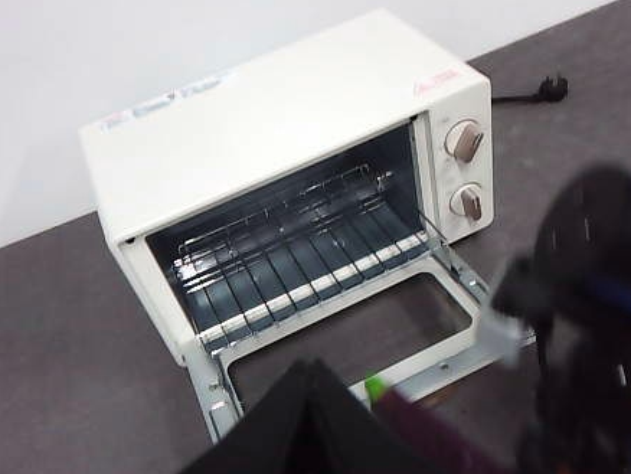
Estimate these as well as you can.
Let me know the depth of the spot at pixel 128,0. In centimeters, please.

I'd estimate 78.7 cm.

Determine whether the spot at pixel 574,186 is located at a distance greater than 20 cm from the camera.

Yes.

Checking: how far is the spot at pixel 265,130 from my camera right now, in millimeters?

Depth: 600 mm.

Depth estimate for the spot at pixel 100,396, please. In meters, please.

0.678 m from the camera.

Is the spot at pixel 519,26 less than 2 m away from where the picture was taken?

Yes.

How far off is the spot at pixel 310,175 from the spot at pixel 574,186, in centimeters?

Approximately 44.9 cm.

